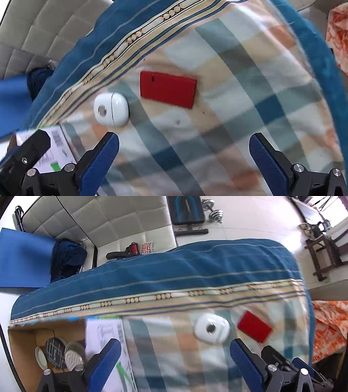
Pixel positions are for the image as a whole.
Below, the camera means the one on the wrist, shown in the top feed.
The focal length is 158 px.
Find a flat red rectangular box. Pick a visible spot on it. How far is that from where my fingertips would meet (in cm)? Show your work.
Where the fingertips would meet: pixel (184, 132), depth: about 12.9 cm
Flat red rectangular box: pixel (168, 89), depth: about 18.0 cm
Ahead = object depth - fingertip depth = 18.0 - 12.9 = 5.1 cm
Right of the fingertips: about -1.8 cm
Down from the fingertips: about -3.5 cm
Distance = sqrt(ahead^2 + right^2 + down^2) = sqrt(5.1^2 + (-1.8)^2 + (-3.5)^2) = 6.4 cm
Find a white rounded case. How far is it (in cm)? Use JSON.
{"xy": [111, 109], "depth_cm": 18.6}
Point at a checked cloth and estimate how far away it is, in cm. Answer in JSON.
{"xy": [236, 119], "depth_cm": 17.0}
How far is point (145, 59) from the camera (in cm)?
18.1
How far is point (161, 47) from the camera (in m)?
0.173
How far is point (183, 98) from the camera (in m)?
0.178
